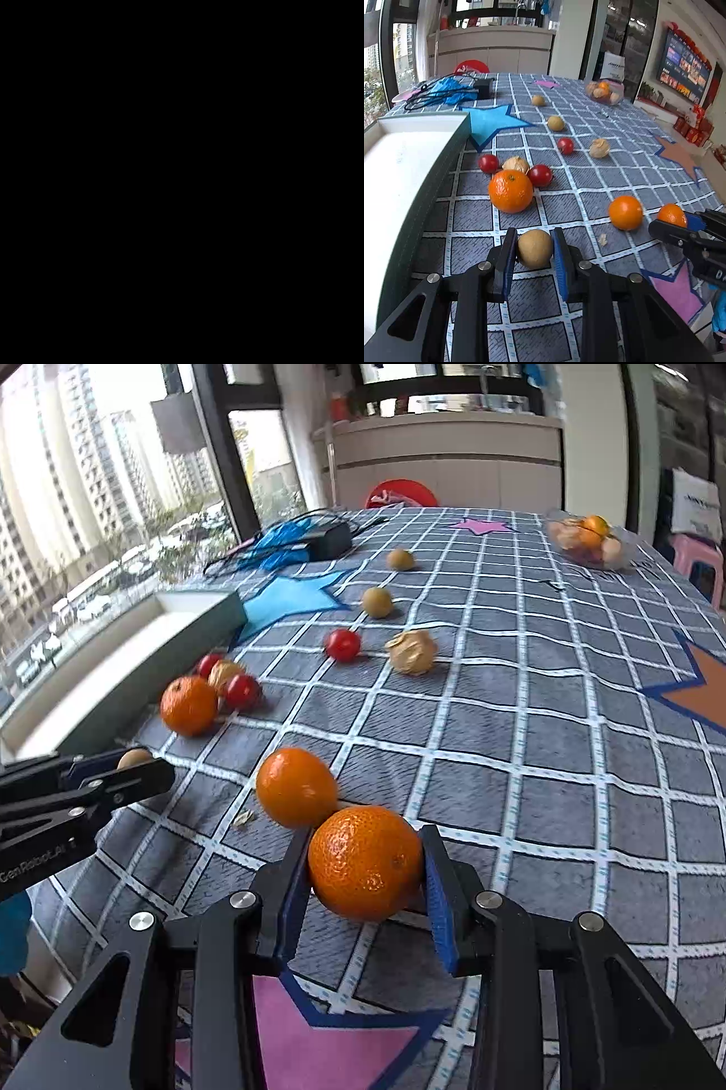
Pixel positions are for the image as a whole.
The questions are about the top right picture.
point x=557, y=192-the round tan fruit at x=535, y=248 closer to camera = round tan fruit at x=535, y=248
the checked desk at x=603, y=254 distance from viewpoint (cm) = 13.5
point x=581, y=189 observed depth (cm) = 18.5
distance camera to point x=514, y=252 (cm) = 9.6
